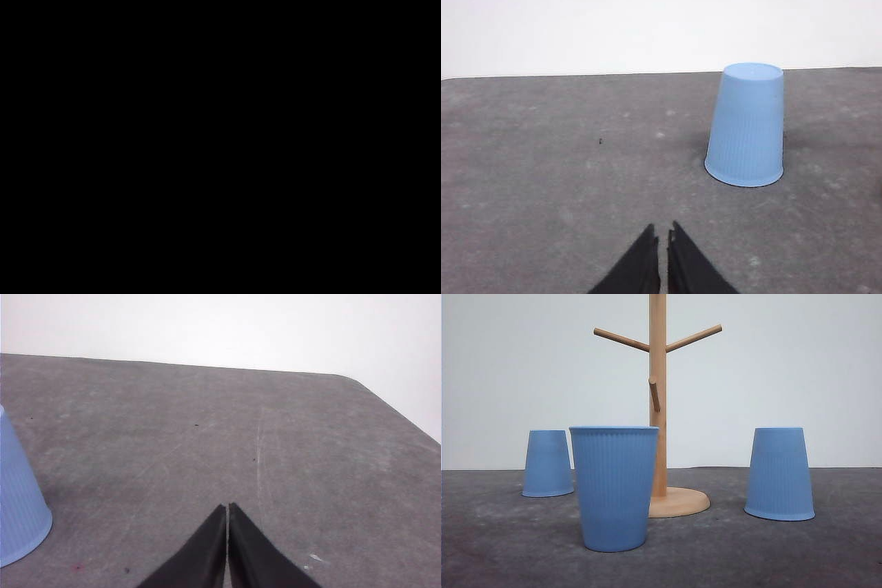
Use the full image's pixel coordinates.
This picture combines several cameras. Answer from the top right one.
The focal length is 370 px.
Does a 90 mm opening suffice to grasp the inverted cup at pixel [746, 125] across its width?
Yes
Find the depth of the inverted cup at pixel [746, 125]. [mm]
358 mm
